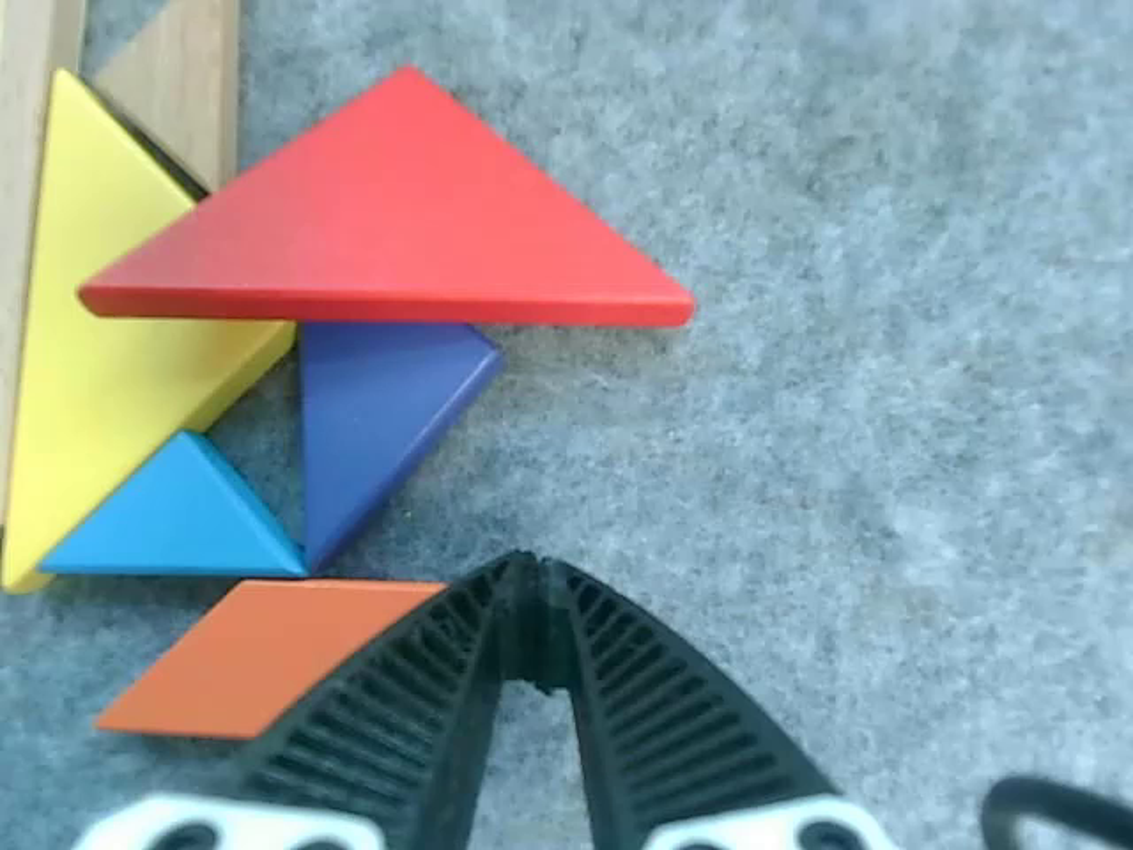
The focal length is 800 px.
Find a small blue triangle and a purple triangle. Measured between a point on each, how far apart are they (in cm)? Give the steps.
Small blue triangle: pixel (170, 516), depth ≈ 13.3 cm
Purple triangle: pixel (376, 411), depth ≈ 13.2 cm
Difference in the image plane ≈ 3.8 cm
Depth difference = 13.3 - 13.2 = 0.1 cm
Straight-line distance = √(difference in the image plane² + depth difference²) = √(3.8² + 0.1²) = 3.8 cm
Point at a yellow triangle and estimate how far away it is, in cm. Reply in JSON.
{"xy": [87, 372], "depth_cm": 13.8}
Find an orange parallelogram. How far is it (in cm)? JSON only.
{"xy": [257, 657], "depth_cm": 12.7}
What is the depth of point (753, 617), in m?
0.13
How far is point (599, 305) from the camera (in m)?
0.13
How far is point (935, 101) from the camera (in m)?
0.14
